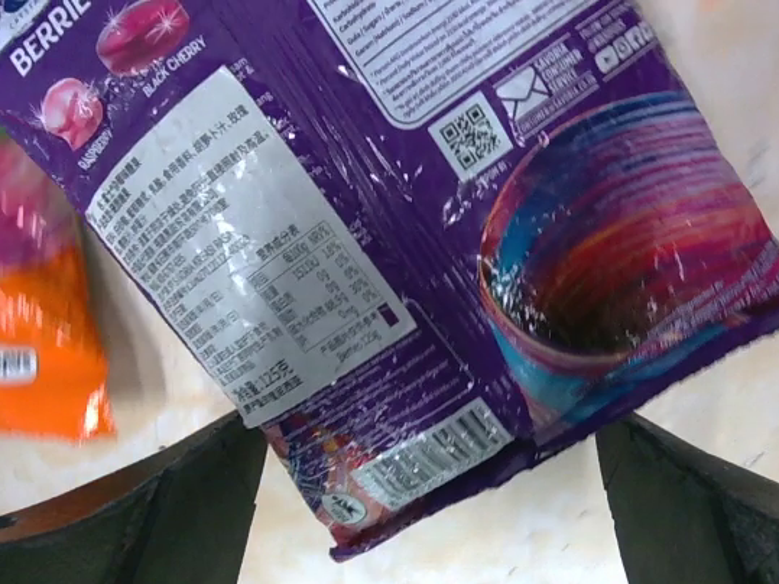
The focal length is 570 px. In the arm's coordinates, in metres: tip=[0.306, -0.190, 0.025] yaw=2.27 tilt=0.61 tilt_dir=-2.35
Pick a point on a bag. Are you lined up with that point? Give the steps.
Bag: at (32, 357)
Going straight down, the gripper lands at: (432, 420)
Gap right in the image ≈ -0.104 m
Gap up in the image ≈ 0.018 m
Image right, in the arm's axes = (cos(yaw), sin(yaw)) = (cos(2.27), sin(2.27)) = (-0.644, 0.765)
Image up, in the arm's axes = (-sin(yaw), cos(yaw)) = (-0.765, -0.644)
Move = gap right × image right + gap up × image up = -0.104 × (-0.644, 0.765) + 0.018 × (-0.765, -0.644) = (0.053, -0.091) m
New position = tip + move = (0.306, -0.190) + (0.053, -0.091) = (0.359, -0.281) m
Distance to move = √(0.053² + (-0.091)²) = 0.105 m
Lined up (within 0.02 m)? 0.105 ≥ 0.02, so no
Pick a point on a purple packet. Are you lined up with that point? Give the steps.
Purple packet: at (442, 232)
Going straight down, the gripper lands at: (432, 420)
Gap right in the image ≈ 0.005 m
Gap up in the image ≈ 0.052 m
Image right, in the arm's axes = (cos(yaw), sin(yaw)) = (cos(2.27), sin(2.27)) = (-0.644, 0.765)
Image up, in the arm's axes = (-sin(yaw), cos(yaw)) = (-0.765, -0.644)
Move = gap right × image right + gap up × image up = 0.005 × (-0.644, 0.765) + 0.052 × (-0.765, -0.644) = (-0.043, -0.030) m
New position = tip + move = (0.306, -0.190) + (-0.043, -0.030) = (0.263, -0.220) m
Distance to move = √((-0.043)² + (-0.030)²) = 0.052 m
Lined up (within 0.02 m)? 0.052 ≥ 0.02, so no
